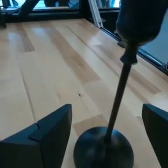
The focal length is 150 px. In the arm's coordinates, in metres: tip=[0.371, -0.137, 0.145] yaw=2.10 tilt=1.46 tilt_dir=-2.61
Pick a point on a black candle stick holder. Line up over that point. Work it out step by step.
Black candle stick holder: at (123, 84)
Where the gripper would land: (108, 112)
Gap right in the picture ≈ 0.011 m
Gap up in the picture ≈ 0.010 m
Picture right, in the arm's axes = (cos(yaw), sin(yaw)) = (cos(2.10), sin(2.10)) = (-0.505, 0.863)
Picture up, in the arm's axes = (-sin(yaw), cos(yaw)) = (-0.863, -0.505)
Move = gap right · picture right + gap up · picture up = 0.011 · (-0.505, 0.863) + 0.010 · (-0.863, -0.505) = (-0.014, 0.004) m
New position = tip + move = (0.371, -0.137) + (-0.014, 0.004) = (0.357, -0.133) m
Length of the move = √((-0.014)² + 0.004²) = 0.015 m
Already lined up (within 0.02 m)? 0.015 < 0.02, so yes
